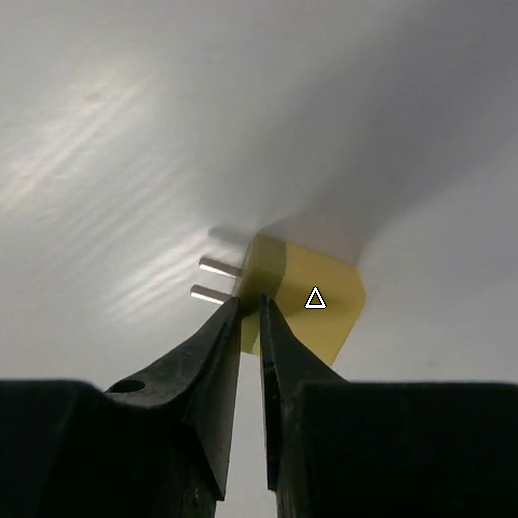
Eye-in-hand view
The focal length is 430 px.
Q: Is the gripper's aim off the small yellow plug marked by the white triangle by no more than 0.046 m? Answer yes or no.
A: Yes.
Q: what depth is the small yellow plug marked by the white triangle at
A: 0.146 m.
